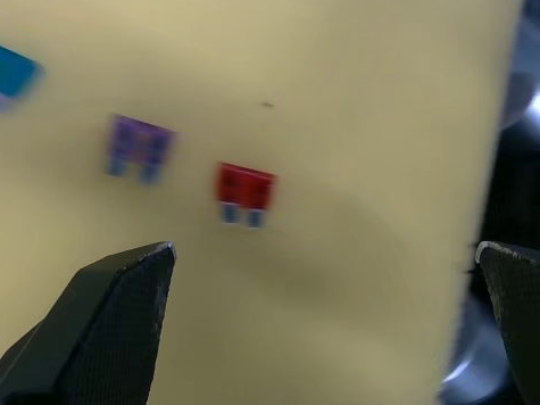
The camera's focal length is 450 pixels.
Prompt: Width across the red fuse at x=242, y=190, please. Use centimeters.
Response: 1.8

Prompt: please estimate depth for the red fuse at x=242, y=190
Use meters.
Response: 0.146

